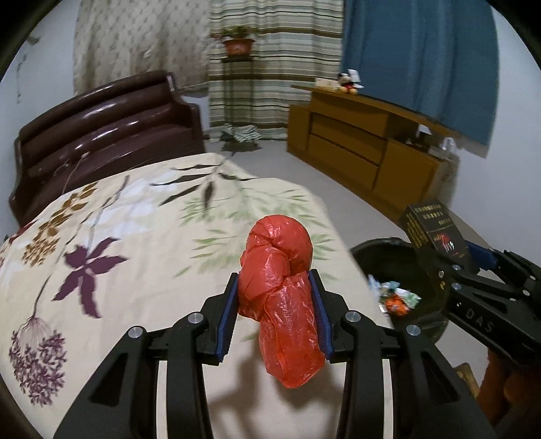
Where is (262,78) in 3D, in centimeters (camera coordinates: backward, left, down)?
(-174.9, 11.6, -153.7)

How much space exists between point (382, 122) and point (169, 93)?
6.584 ft

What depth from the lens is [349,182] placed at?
143.8cm

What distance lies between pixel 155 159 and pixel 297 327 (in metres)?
1.786

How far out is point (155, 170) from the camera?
1.328 ft

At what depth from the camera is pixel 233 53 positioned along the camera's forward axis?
4.273 feet

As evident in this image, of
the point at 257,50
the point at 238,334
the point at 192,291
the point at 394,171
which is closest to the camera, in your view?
the point at 238,334

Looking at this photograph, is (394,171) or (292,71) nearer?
(394,171)

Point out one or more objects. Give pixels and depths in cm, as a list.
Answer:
- knotted orange-red plastic bag [279,290]: 9.6 cm
- bin [382,252]: 39.7 cm
- bed [142,243]: 22.3 cm

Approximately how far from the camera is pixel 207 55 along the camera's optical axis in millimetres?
1610

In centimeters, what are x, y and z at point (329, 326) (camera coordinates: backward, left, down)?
(-7.3, -2.2, 3.9)

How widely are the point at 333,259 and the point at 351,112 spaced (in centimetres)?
127.8

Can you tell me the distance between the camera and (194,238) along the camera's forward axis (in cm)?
23.5

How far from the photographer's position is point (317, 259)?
8.44 inches

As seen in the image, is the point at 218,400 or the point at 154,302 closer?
the point at 218,400

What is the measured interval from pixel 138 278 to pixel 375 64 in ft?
6.651

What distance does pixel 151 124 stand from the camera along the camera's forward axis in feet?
5.219

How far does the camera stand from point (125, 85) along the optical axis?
1.275 m
